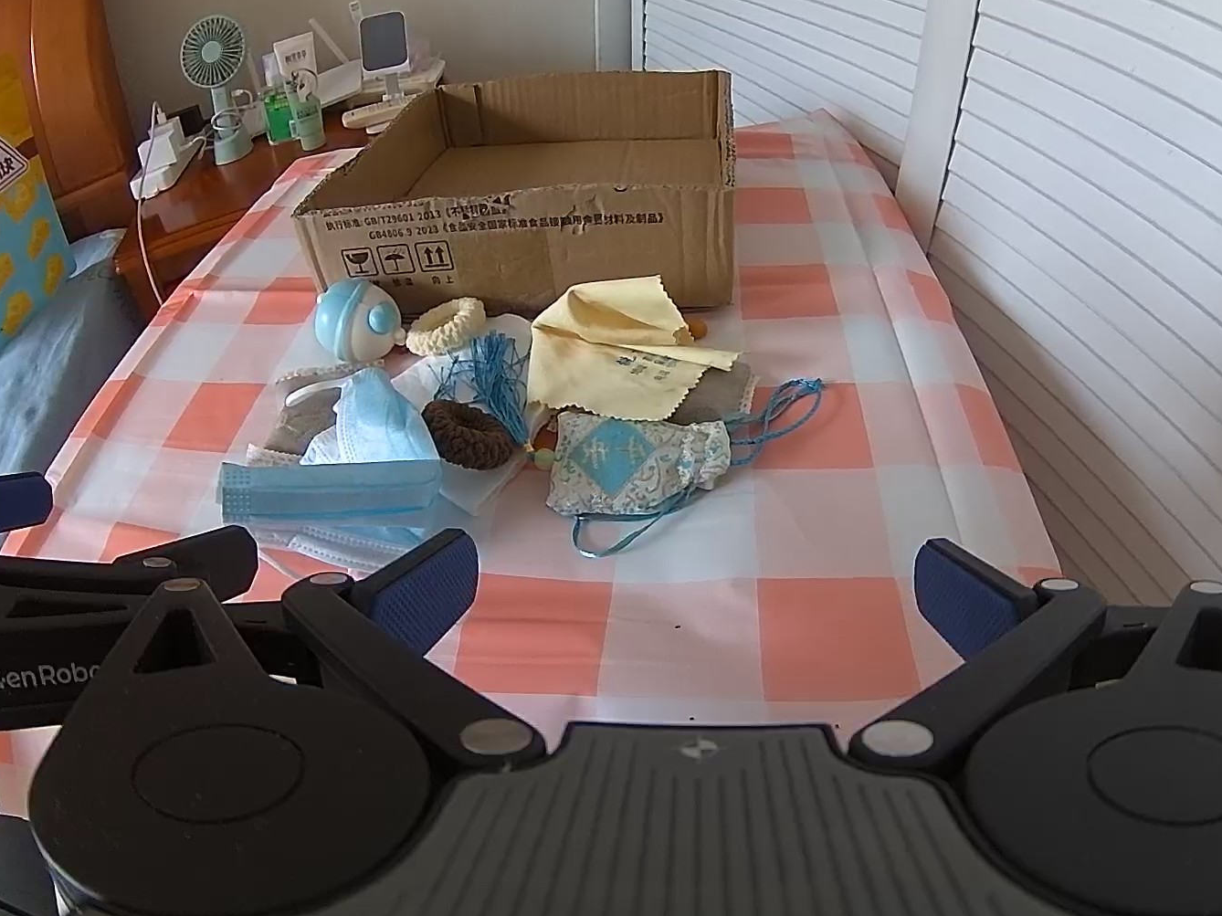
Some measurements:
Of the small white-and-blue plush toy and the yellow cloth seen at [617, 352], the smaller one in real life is the small white-and-blue plush toy.
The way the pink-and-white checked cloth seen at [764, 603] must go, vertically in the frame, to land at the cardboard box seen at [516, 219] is up.
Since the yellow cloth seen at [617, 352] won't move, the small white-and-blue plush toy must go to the right in the image to meet it.
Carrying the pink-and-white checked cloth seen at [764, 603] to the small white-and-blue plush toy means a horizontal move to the left in the frame.
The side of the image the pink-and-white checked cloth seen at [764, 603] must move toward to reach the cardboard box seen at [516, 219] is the left.
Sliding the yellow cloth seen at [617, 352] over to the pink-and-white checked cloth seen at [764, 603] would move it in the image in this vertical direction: down.
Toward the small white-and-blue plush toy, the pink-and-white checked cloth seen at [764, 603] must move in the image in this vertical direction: up.
